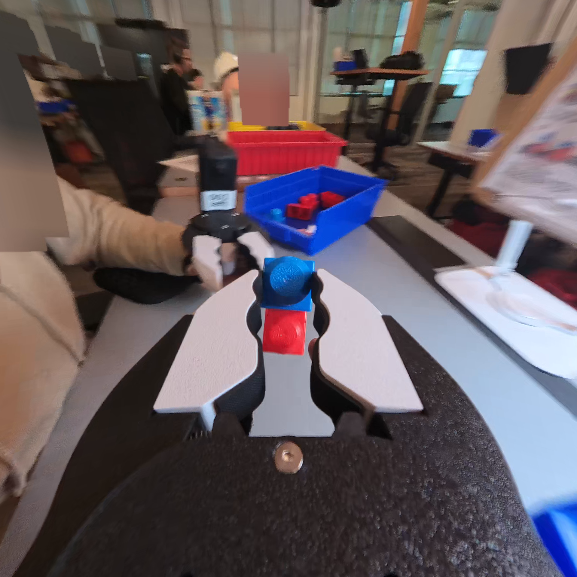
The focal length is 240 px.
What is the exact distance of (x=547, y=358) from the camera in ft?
1.090

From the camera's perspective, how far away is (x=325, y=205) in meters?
0.707

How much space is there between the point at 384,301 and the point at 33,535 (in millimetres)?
468

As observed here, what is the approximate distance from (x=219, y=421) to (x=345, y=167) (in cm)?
111.2

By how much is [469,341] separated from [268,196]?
1.673 feet

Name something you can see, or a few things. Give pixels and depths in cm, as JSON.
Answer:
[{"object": "blue bin", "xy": [343, 212], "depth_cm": 51.9}, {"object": "red bin", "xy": [281, 153], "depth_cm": 84.3}, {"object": "blue mega block", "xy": [287, 281], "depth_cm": 13.0}, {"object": "red block", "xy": [284, 334], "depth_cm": 14.6}]

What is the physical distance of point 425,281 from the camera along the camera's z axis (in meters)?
0.465

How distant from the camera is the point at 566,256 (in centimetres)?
177.0

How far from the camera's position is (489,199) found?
0.381m

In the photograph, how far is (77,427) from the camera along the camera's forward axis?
25.8 centimetres

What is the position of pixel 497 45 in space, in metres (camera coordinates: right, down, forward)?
(3.066, -3.569, 3.556)

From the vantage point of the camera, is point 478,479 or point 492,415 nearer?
point 478,479

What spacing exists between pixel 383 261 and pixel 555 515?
0.406m

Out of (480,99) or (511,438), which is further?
(480,99)

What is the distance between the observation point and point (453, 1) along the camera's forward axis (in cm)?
439.1

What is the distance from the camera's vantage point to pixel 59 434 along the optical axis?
0.827ft

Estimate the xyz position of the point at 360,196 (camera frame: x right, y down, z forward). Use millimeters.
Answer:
(159, -205, 537)

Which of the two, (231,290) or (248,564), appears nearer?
(248,564)
